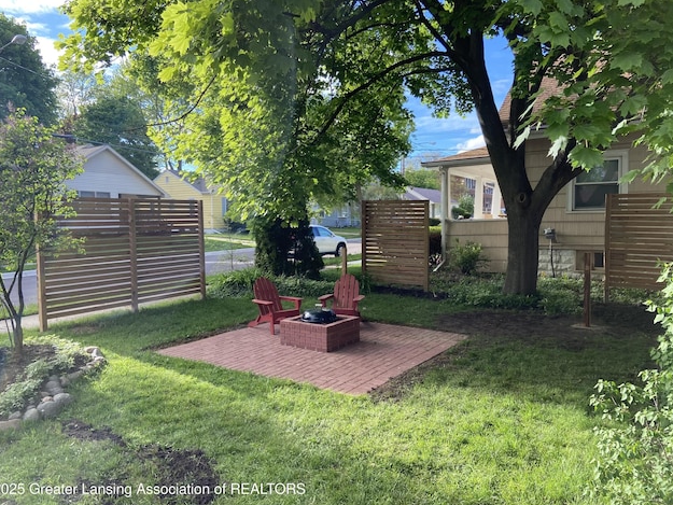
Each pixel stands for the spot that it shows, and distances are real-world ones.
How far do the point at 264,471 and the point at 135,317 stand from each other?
19.1 feet

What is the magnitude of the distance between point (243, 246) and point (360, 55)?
1729cm

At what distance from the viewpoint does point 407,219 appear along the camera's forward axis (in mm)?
10044

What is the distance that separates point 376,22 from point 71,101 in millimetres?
40827

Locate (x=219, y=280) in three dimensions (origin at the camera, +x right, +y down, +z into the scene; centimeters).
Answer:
(-293, 70, 1109)

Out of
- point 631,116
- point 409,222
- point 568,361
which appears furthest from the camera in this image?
point 409,222

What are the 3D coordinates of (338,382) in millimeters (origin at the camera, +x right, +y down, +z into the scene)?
(23, 1353, 4604)

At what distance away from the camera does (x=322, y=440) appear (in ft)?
10.7

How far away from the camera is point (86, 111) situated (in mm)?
35926

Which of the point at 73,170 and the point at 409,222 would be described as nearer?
the point at 73,170

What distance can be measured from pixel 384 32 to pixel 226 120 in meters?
4.61

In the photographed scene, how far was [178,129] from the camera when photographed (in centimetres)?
923

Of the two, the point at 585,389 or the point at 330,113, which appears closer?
the point at 585,389

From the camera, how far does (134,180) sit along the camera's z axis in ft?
79.3

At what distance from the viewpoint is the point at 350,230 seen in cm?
4657

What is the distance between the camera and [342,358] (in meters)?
5.50

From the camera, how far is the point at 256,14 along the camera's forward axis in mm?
3047

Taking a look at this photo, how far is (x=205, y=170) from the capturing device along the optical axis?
7315mm

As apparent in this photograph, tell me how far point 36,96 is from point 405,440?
128 ft

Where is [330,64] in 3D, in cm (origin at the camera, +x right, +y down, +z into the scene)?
(-10, -290, 684)

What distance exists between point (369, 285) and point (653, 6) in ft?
27.0

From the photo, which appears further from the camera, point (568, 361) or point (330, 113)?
point (330, 113)

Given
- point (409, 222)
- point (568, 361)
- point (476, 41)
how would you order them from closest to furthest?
point (568, 361) < point (476, 41) < point (409, 222)
